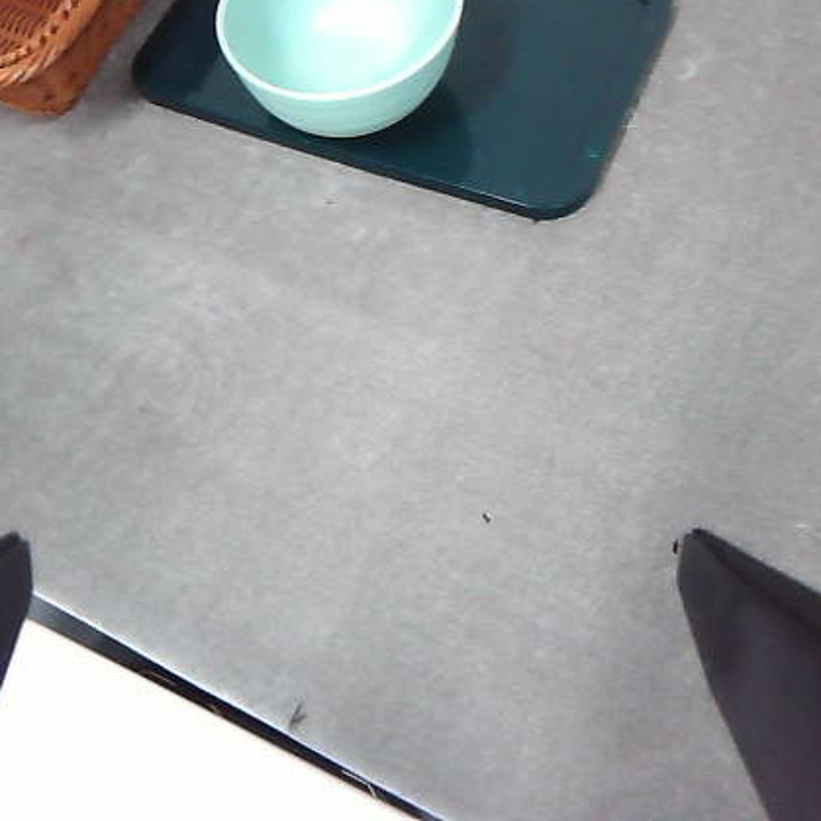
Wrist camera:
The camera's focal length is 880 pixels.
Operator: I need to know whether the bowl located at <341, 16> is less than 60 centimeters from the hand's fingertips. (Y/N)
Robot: Y
